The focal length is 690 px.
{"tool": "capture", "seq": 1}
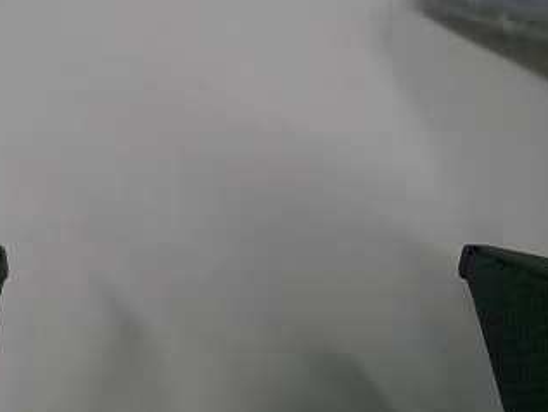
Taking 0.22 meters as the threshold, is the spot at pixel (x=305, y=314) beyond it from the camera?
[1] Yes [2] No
2

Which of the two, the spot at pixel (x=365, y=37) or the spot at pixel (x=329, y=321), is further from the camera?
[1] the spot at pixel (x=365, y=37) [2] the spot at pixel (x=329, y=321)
1

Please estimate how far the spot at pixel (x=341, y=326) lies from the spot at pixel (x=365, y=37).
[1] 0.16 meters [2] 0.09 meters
2

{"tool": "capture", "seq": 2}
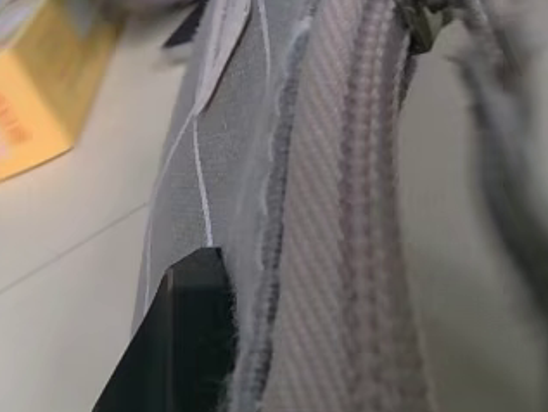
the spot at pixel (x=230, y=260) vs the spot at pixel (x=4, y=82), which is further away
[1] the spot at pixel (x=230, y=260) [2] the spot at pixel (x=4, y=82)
2

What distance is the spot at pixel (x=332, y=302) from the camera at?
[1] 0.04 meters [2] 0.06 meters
2

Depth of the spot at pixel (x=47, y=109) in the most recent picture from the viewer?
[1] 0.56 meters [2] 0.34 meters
2

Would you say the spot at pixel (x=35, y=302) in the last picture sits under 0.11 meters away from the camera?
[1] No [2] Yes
1

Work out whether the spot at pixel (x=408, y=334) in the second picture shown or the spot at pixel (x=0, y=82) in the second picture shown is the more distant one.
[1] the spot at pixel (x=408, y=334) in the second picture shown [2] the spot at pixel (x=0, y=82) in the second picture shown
2

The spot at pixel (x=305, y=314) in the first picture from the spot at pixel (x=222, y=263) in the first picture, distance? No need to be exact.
0.02 meters

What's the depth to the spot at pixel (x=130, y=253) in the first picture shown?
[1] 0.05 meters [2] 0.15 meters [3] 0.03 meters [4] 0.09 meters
2

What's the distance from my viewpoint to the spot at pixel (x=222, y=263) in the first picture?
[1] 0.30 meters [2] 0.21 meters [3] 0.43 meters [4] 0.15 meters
4

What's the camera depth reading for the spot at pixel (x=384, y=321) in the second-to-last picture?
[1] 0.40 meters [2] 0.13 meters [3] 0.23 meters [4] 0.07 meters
2

